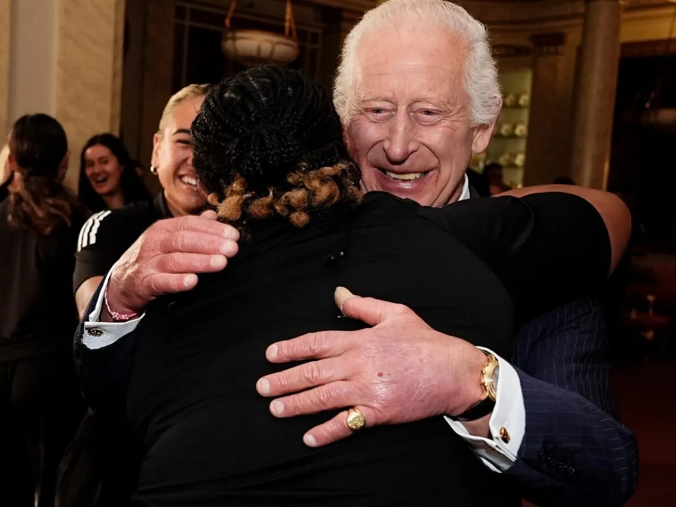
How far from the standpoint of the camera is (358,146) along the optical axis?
1.84 metres

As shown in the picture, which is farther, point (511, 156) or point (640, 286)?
point (511, 156)

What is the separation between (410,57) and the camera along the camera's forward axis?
1738 mm

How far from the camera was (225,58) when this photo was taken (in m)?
12.7

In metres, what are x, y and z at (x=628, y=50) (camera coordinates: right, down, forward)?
(4.26, -2.97, 14.18)

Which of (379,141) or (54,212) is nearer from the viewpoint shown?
(379,141)

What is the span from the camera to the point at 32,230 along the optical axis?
343 centimetres

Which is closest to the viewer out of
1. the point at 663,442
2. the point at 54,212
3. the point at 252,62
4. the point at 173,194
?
the point at 173,194

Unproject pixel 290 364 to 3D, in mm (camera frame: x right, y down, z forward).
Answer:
(-59, 139, 1185)

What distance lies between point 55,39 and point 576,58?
1005 centimetres

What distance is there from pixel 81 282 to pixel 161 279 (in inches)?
64.4

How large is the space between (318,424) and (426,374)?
5.8 inches

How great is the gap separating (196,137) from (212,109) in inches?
2.1

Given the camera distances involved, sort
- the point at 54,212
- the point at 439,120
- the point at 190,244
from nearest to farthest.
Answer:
1. the point at 190,244
2. the point at 439,120
3. the point at 54,212

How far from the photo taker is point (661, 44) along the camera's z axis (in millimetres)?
13852

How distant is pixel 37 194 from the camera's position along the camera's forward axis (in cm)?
347

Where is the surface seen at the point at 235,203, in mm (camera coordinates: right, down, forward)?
(-134, -65, 1230)

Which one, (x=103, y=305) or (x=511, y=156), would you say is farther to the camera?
(x=511, y=156)

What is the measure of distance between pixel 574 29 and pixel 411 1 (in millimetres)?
13448

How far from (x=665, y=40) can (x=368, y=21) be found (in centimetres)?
1315

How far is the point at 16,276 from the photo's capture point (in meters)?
3.45

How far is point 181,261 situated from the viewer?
48.1 inches

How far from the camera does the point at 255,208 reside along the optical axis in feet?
3.99
